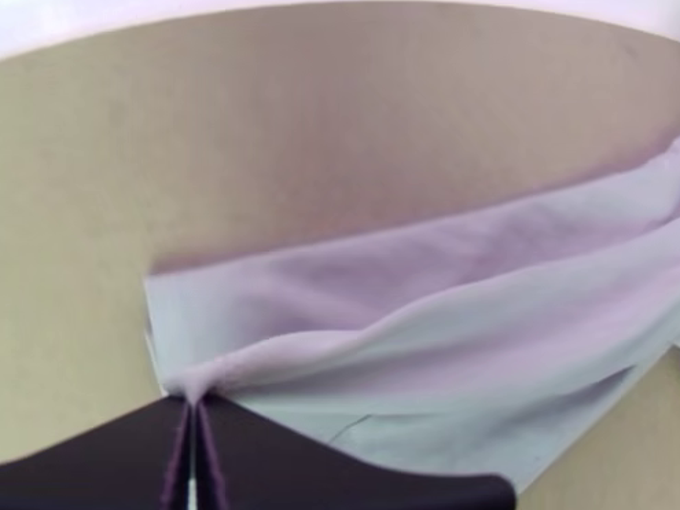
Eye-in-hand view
Query: Which is at a greater distance from the camera, the point at column 573, row 52 or the t-shirt located at column 447, row 298?
Result: The point at column 573, row 52 is more distant.
Query: Which sits in front relative to the camera, the point at column 135, row 402 or the point at column 503, row 396?
Result: The closer one is the point at column 135, row 402.
Query: the depth at the point at column 338, row 314?
Result: The depth is 24.6 centimetres.
Query: Please estimate how far the point at column 503, row 396 lies from the t-shirt located at column 447, row 298.
Result: Approximately 6.9 centimetres.
